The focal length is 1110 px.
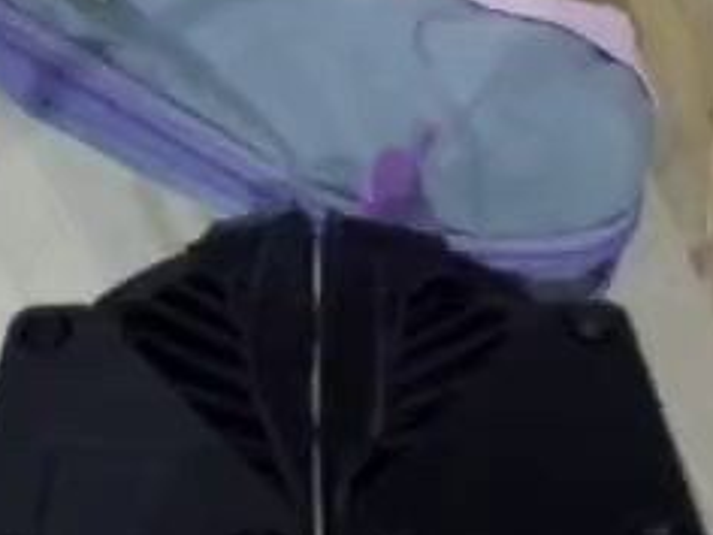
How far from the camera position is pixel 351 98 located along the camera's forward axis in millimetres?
258

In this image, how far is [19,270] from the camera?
0.375 meters

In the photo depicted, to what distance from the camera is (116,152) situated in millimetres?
256

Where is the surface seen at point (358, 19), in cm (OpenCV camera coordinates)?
(0.0, -6.2, 27.1)

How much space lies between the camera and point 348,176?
0.804 feet

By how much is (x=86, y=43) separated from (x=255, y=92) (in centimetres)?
4.1

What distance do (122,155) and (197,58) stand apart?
0.030m

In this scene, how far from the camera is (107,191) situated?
0.362 m

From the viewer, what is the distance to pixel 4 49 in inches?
9.72

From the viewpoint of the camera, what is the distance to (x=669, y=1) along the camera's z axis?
0.321 metres

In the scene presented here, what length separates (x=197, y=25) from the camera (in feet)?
0.880

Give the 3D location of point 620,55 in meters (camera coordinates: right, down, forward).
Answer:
(0.070, -0.057, 0.294)

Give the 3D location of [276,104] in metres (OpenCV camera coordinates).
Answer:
(-0.019, -0.038, 0.256)

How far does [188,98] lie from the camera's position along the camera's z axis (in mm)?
251
